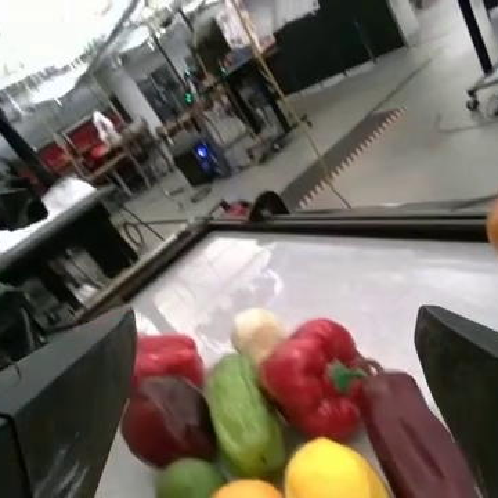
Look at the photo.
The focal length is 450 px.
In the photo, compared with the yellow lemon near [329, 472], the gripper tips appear higher.
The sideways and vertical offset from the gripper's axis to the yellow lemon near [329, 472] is 3.7 cm right and 12.5 cm down.
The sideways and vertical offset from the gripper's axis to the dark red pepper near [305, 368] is 3.5 cm right and 11.5 cm down.
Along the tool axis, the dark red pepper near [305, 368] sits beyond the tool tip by 14.7 cm.
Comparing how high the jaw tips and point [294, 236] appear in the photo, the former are lower.
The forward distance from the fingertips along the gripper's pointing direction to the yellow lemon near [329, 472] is 7.4 cm.
